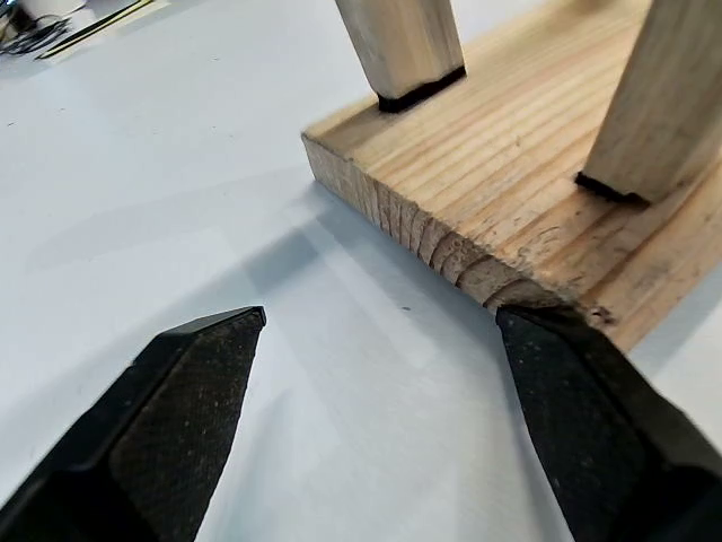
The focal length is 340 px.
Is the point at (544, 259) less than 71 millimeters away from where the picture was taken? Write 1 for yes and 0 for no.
0
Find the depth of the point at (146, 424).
5.4 centimeters
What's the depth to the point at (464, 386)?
10.4 centimeters
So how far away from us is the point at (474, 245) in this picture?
9.9 centimeters
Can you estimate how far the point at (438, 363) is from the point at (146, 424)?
8.0 centimeters
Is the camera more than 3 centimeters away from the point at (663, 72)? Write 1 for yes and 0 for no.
1
